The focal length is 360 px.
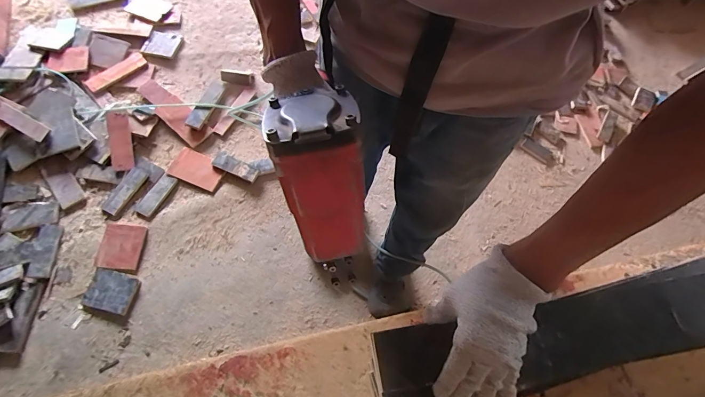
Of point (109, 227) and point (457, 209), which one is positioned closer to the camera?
point (457, 209)

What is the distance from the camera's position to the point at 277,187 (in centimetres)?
138.7

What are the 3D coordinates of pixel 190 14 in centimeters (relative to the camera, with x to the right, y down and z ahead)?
(-82.3, -93.3, 180.7)

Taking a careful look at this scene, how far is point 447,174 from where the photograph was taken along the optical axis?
0.609 meters

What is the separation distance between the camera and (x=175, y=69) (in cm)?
162.5

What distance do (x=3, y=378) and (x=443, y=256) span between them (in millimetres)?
1429

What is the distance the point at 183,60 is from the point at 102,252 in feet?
3.080

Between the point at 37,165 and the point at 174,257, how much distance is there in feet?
2.169

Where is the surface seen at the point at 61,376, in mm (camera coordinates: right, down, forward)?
(-872, 533, 1069)

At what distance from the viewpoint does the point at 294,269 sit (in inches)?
48.85

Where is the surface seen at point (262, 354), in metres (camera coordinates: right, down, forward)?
(-0.141, 0.243, 0.558)

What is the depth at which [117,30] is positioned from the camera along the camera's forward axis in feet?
5.640

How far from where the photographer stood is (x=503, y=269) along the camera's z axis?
0.361 meters

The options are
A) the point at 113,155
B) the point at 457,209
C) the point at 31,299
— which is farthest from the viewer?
the point at 113,155

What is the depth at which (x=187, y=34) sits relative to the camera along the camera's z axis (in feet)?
5.682

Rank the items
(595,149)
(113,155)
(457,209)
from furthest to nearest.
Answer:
(595,149) → (113,155) → (457,209)

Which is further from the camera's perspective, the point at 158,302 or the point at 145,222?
the point at 145,222

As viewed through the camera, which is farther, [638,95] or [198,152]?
[638,95]

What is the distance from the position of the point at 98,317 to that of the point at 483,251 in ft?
4.364

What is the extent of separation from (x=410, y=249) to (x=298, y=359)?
46.6 cm

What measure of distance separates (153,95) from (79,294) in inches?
33.53

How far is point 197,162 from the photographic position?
141.6 cm

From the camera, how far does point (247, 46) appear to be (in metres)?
1.777
